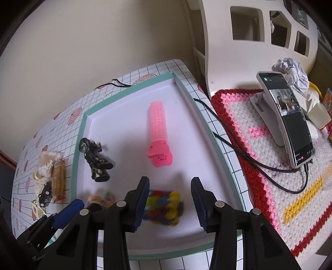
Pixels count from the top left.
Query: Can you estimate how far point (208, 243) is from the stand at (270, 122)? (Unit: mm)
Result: ~213 millimeters
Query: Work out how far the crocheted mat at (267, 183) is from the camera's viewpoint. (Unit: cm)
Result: The camera is 12.9 centimeters from the crocheted mat at (267, 183).
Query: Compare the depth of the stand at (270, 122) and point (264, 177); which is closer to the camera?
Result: Point (264, 177).
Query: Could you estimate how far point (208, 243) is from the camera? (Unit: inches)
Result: 3.9 inches from the camera.
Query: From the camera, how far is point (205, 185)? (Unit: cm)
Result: Approximately 14.6 centimeters.
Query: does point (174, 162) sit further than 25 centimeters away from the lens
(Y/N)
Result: N.
